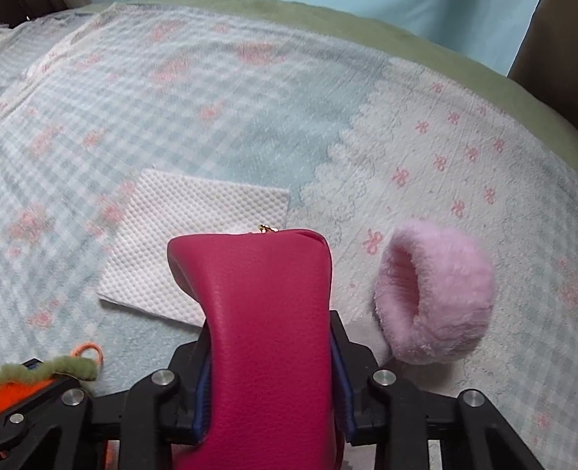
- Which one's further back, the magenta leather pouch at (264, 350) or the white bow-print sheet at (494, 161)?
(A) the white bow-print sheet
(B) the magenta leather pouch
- A
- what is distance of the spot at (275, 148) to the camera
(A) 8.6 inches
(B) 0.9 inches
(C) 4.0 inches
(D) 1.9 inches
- A
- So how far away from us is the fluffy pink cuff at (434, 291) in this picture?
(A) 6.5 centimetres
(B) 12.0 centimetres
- B
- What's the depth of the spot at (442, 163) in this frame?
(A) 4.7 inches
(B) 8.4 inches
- B
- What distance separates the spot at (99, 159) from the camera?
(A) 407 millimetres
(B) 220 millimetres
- B
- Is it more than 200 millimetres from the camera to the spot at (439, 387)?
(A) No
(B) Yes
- A
